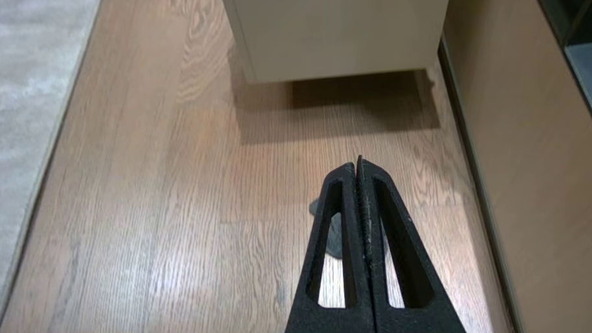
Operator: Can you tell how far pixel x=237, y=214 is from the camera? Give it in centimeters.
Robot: 82.2 cm
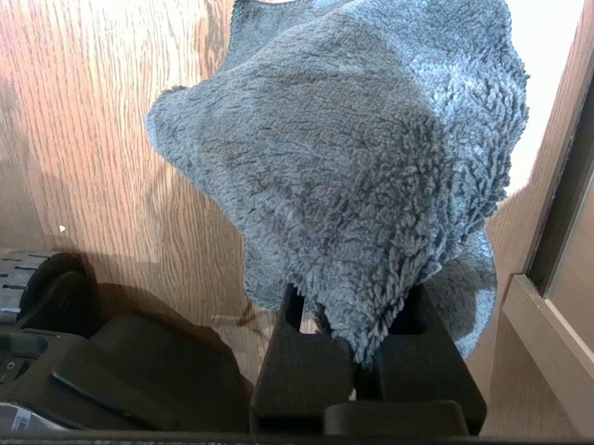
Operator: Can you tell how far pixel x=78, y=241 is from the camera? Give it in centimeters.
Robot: 51.9 cm
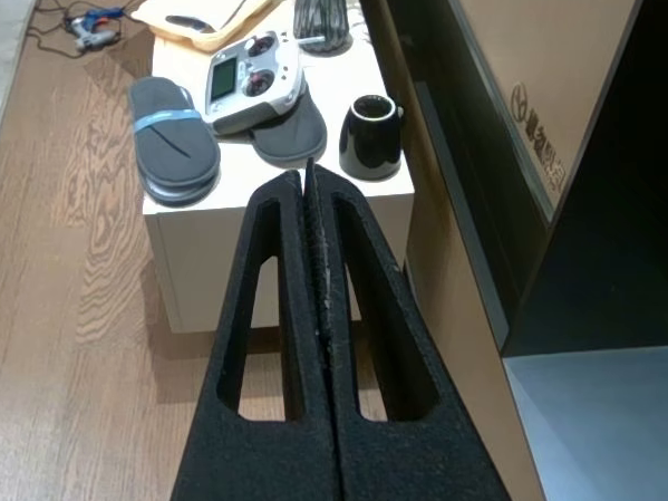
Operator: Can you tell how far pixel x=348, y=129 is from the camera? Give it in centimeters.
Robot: 99.2 cm
